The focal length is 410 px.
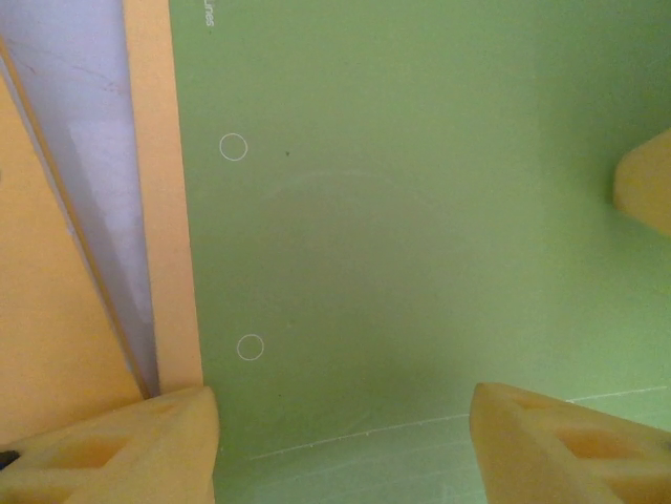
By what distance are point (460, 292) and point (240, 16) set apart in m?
0.089

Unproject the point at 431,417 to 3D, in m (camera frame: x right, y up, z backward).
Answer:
(0.026, -0.045, -0.112)

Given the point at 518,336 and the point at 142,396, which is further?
the point at 518,336

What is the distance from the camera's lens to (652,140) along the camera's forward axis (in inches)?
3.99

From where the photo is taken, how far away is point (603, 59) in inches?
4.95

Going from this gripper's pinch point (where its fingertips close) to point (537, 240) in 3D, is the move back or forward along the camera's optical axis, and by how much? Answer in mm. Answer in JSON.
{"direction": "forward", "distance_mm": 27}

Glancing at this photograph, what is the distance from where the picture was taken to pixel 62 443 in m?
0.067

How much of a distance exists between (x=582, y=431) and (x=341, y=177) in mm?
72

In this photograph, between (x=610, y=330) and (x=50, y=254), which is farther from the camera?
(x=610, y=330)

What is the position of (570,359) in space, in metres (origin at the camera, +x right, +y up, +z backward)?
(0.071, -0.033, -0.124)

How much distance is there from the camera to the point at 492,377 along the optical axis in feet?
0.384

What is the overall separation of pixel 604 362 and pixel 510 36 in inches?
4.05

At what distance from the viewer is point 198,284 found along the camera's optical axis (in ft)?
0.311

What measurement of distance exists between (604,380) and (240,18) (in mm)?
147

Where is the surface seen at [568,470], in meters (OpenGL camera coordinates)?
(0.033, -0.031, -0.058)

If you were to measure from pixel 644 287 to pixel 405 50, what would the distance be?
0.350ft

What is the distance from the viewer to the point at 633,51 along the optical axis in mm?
129

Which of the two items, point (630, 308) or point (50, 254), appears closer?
point (50, 254)

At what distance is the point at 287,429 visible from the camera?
101 millimetres

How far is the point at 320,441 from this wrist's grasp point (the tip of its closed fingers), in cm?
1.7

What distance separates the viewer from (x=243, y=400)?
98 millimetres

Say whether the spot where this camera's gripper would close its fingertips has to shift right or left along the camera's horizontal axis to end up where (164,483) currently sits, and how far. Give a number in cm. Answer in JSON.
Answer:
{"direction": "left", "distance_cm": 3.1}

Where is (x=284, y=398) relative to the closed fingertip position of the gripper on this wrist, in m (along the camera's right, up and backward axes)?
(-0.014, -0.001, -0.007)

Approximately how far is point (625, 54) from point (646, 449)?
121 mm

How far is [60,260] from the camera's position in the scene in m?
0.085
